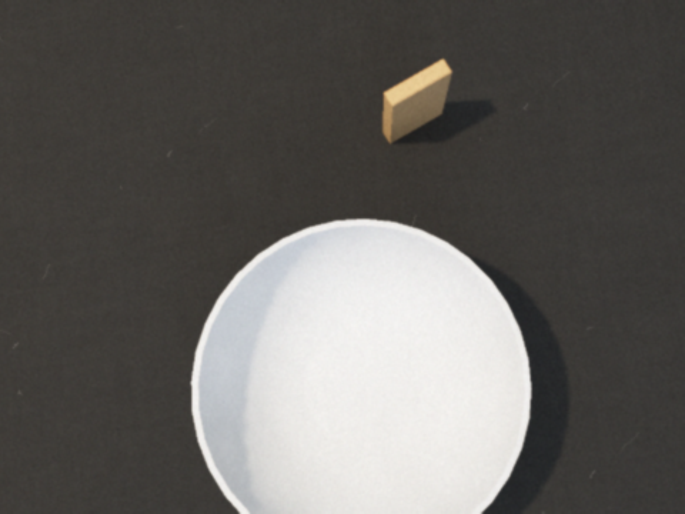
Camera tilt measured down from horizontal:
80°
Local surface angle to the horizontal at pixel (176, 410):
0°
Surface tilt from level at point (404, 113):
90°
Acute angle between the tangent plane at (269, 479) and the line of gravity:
32°
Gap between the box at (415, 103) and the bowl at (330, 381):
6.7 cm
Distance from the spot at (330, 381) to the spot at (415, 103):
17.8 cm
